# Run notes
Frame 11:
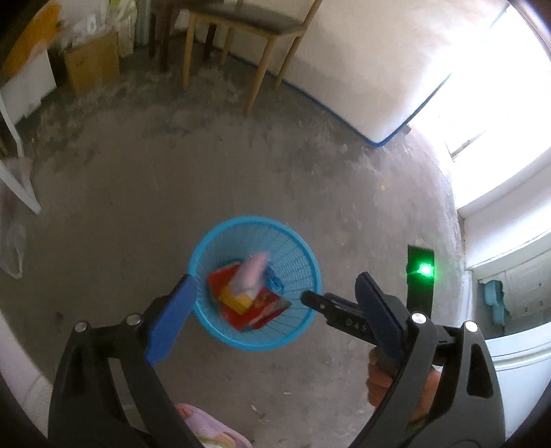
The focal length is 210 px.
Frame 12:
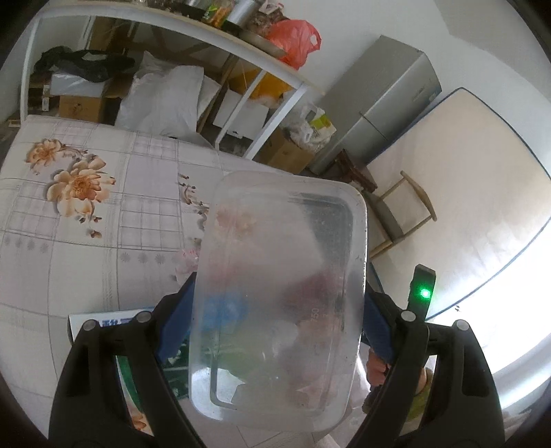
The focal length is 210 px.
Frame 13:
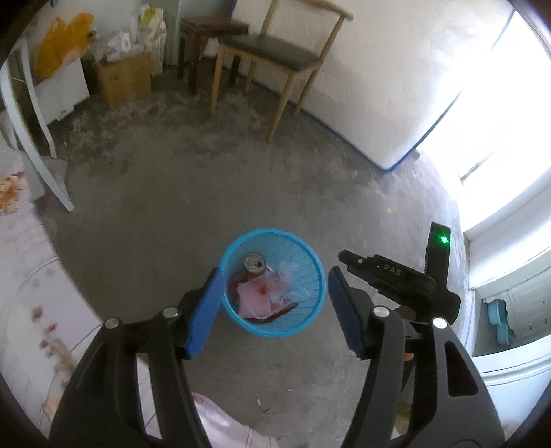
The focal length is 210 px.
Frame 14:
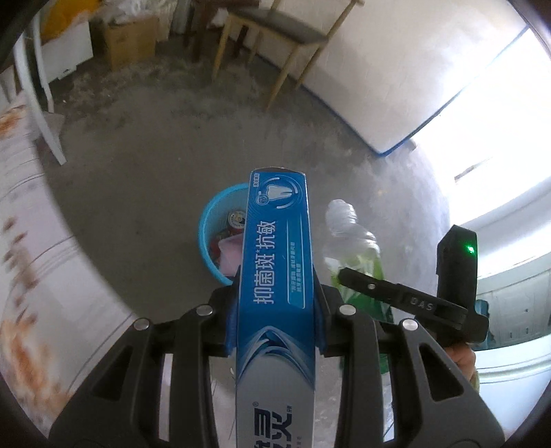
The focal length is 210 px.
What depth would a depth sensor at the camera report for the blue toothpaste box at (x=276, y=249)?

0.102 m.

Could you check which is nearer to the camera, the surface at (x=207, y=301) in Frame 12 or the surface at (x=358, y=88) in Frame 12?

The surface at (x=207, y=301) in Frame 12.

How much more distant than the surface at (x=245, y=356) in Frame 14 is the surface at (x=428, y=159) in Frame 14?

1.486 m.

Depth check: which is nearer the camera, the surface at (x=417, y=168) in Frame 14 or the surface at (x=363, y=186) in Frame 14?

The surface at (x=363, y=186) in Frame 14.

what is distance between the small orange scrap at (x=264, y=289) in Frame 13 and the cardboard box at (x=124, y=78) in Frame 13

1.219 m.

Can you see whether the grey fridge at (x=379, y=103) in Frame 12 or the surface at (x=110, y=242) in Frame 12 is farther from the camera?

The grey fridge at (x=379, y=103) in Frame 12.

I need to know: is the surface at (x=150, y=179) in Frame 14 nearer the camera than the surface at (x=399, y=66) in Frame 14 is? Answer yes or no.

Yes.

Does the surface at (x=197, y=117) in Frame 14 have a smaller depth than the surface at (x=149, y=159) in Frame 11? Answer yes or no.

No.

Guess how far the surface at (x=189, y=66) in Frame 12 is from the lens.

0.860 m.

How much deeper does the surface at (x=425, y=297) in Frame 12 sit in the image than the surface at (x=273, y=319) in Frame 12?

0.088 m.

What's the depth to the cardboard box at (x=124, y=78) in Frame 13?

0.709 m.

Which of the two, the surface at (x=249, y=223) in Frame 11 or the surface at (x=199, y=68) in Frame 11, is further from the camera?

The surface at (x=199, y=68) in Frame 11.

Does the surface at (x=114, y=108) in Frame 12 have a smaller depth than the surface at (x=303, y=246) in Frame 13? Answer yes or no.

No.

